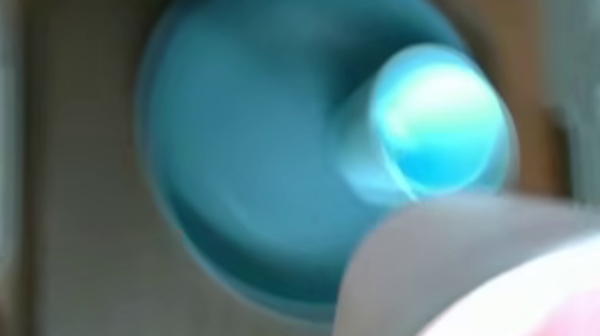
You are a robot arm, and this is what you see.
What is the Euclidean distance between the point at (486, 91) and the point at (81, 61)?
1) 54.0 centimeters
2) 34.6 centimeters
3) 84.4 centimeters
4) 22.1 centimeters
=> 4
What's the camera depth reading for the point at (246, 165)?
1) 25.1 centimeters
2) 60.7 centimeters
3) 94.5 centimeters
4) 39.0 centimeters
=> 4
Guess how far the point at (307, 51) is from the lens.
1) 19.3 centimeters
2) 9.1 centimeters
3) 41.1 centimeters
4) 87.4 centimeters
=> 3
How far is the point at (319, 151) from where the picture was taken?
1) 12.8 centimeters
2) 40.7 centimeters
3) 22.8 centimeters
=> 2
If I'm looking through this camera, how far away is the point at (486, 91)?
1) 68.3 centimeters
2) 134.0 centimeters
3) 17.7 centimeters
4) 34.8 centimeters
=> 4
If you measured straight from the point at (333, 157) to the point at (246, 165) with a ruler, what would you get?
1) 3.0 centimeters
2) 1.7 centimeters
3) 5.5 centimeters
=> 3
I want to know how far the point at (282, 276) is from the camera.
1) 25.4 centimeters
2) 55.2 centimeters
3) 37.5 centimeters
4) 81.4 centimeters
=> 3
